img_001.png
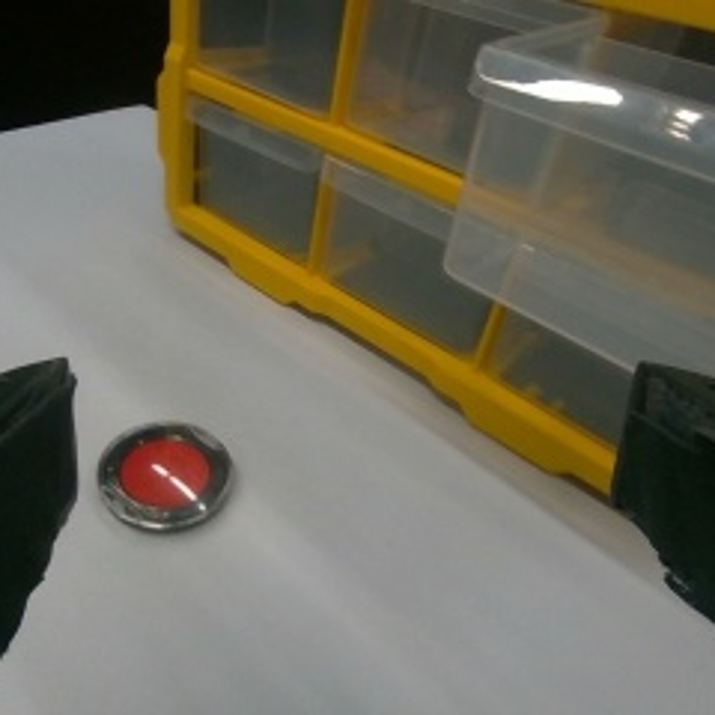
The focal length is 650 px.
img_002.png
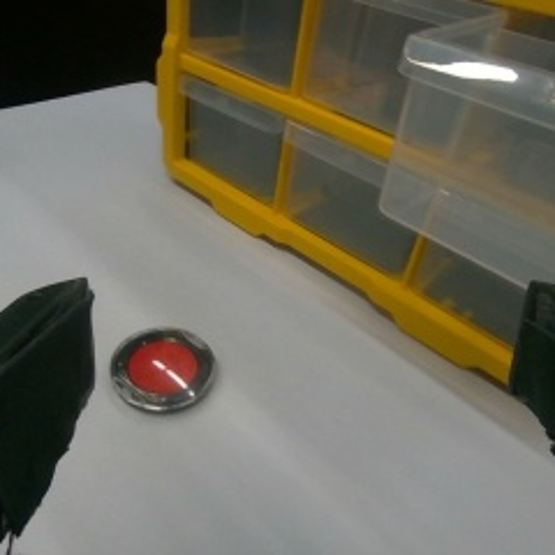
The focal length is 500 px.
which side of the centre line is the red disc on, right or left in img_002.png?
left
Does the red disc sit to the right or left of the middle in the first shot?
left
